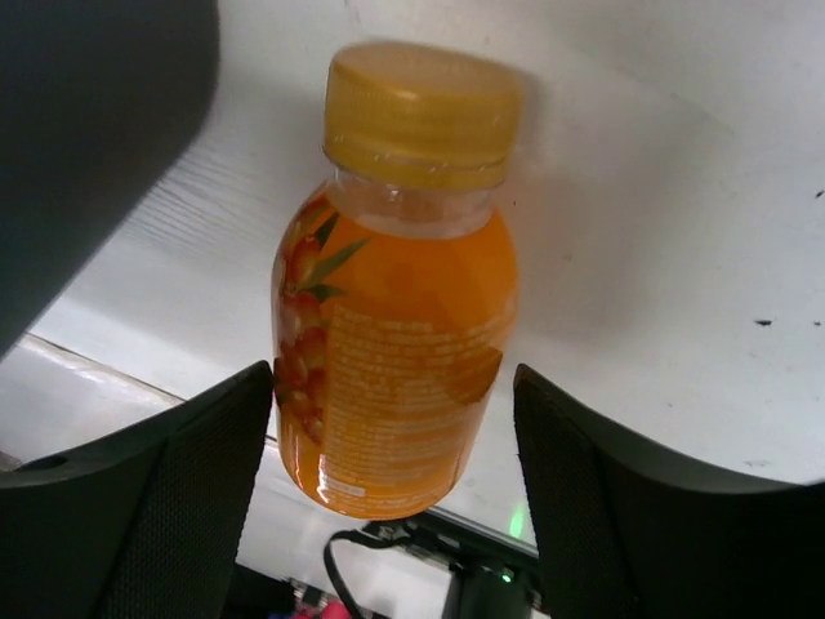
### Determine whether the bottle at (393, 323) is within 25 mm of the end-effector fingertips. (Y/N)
N.

